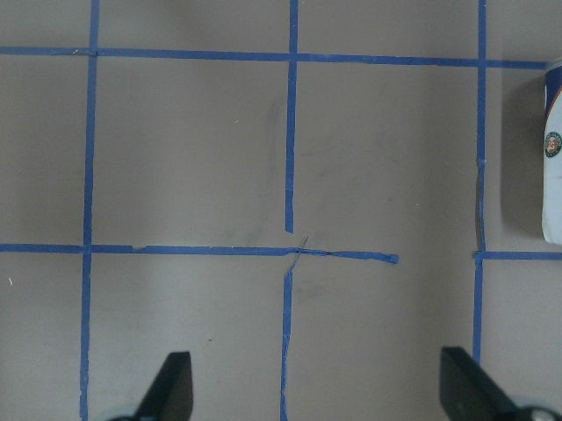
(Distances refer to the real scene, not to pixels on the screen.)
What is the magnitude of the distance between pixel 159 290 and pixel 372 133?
32.5cm

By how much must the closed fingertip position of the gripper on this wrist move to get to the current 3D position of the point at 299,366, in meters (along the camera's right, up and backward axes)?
(0.010, -0.133, -0.343)

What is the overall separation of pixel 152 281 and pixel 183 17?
32.5cm

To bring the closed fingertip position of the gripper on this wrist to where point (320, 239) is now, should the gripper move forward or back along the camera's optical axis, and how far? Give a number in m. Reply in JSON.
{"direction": "forward", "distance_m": 0.342}

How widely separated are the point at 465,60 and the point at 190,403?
1.691 ft

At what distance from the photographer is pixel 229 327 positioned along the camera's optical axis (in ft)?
1.642

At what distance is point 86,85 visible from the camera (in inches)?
19.40

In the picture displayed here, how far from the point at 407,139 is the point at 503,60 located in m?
0.159

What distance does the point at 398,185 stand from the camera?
1.657 feet

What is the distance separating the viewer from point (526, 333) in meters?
0.512

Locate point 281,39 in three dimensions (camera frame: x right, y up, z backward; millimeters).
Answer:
(-1, 211, -499)

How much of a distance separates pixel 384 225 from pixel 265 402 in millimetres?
263

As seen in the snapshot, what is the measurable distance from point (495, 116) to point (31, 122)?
1.873ft

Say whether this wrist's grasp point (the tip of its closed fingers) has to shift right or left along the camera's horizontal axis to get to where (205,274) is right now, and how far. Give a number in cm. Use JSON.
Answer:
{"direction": "left", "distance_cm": 10.5}

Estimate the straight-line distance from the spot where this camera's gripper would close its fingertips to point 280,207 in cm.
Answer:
34.7

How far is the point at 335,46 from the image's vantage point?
50.1 centimetres

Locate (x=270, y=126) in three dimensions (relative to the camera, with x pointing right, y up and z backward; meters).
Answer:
(-0.015, 0.105, -0.500)

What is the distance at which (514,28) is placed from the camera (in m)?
0.508

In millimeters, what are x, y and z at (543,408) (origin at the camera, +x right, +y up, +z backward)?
(332, -250, -513)

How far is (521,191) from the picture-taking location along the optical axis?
0.511 meters

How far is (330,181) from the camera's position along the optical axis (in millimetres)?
503

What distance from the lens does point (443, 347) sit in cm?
51.1
